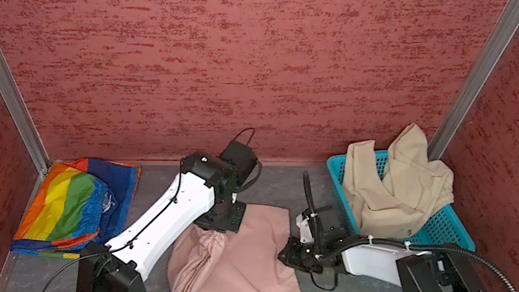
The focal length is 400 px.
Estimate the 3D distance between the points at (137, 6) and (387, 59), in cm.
62.1
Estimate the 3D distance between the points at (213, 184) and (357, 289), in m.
0.553
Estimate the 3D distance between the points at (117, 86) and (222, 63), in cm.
28.9
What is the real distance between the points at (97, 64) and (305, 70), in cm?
53.1
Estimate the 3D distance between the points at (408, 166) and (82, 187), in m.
0.902
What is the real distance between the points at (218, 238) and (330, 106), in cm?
53.8
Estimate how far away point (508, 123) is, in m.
0.952
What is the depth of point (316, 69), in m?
1.027
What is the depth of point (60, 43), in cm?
98.1
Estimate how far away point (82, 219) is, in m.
1.066
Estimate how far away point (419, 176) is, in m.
1.073
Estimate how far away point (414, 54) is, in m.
1.007
